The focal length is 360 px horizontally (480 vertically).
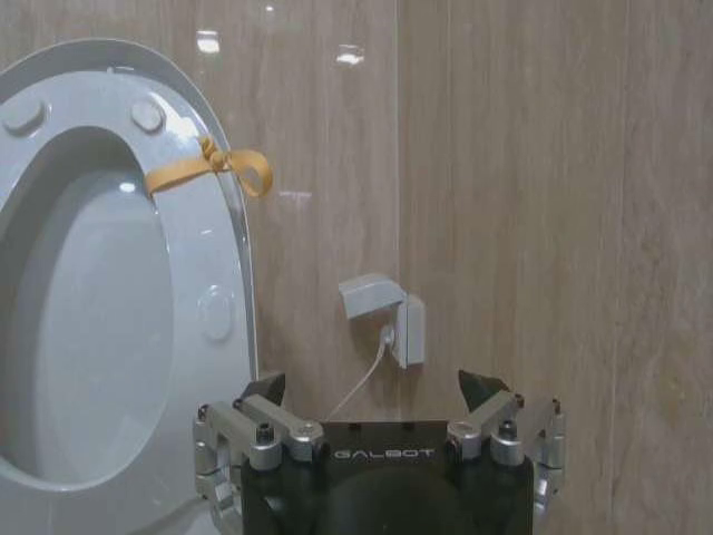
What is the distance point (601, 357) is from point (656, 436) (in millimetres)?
69

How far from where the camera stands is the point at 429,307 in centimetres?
72.9

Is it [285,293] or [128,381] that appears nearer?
[128,381]

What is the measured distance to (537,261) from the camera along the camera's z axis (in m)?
0.45

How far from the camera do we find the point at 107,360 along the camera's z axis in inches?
17.35

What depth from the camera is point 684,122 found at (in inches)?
10.89

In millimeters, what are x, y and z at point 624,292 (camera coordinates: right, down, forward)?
(245, 14, 331)

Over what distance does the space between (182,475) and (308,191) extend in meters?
0.50

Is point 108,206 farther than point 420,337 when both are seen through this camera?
No

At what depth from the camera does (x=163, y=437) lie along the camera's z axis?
366 millimetres

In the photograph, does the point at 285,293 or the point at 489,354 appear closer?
the point at 489,354

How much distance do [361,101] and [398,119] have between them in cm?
8.8

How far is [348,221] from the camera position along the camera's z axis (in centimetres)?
78.0

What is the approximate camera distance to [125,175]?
0.46 m

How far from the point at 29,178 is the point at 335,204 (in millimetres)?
494

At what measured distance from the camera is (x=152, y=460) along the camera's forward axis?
1.187ft

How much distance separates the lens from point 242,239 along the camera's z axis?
0.43 meters

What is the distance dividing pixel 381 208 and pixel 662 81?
54.0 centimetres

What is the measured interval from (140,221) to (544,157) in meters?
0.51

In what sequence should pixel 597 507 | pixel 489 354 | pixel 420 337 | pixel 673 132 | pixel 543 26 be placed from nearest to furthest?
pixel 673 132, pixel 597 507, pixel 543 26, pixel 489 354, pixel 420 337

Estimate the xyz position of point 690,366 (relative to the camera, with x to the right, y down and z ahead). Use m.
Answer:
(0.258, 0.055, 0.279)

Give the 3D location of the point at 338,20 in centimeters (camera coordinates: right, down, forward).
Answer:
(-4.9, -41.3, 78.0)

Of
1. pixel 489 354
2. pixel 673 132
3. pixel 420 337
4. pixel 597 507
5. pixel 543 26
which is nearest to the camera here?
pixel 673 132
